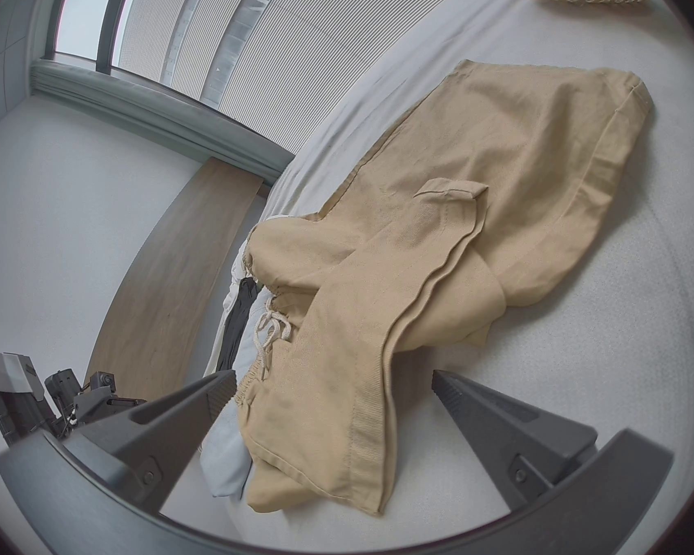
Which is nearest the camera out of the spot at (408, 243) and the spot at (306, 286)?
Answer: The spot at (408, 243).
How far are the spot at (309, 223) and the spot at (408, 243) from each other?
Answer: 0.185 m.
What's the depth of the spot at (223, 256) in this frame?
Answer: 0.924 m.
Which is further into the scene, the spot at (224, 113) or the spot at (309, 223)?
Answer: The spot at (224, 113).
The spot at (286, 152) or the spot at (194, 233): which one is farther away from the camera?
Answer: The spot at (286, 152).
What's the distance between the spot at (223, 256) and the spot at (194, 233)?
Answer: 0.194 m.
